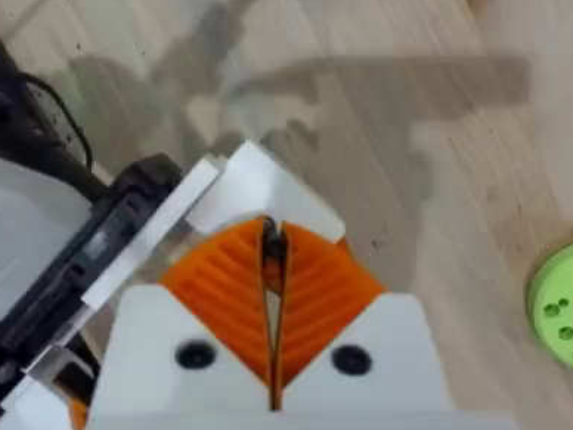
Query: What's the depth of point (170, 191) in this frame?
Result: 19.7 centimetres
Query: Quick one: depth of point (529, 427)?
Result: 39.9 centimetres
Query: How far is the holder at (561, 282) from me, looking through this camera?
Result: 35.2 centimetres
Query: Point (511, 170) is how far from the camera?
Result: 35.8 centimetres
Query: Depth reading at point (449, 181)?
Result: 36.2 centimetres
